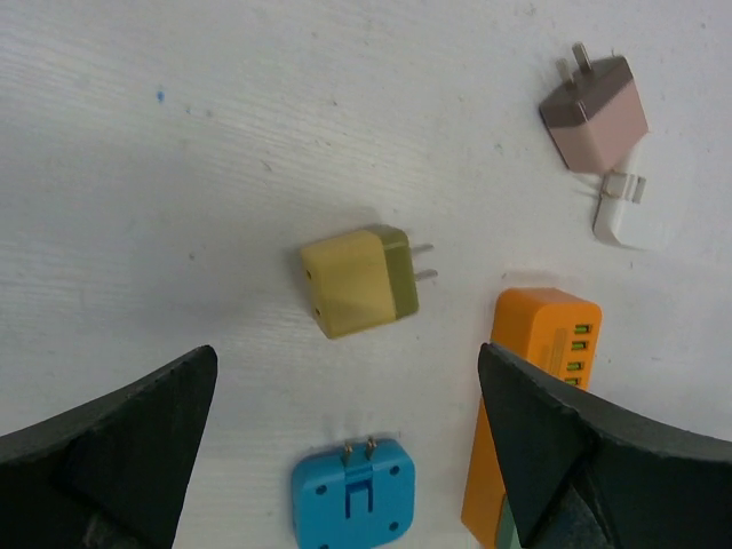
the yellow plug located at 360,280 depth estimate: 0.19 meters
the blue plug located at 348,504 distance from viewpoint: 0.23 meters
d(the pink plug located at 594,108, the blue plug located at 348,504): 0.23 meters
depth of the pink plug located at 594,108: 0.21 meters
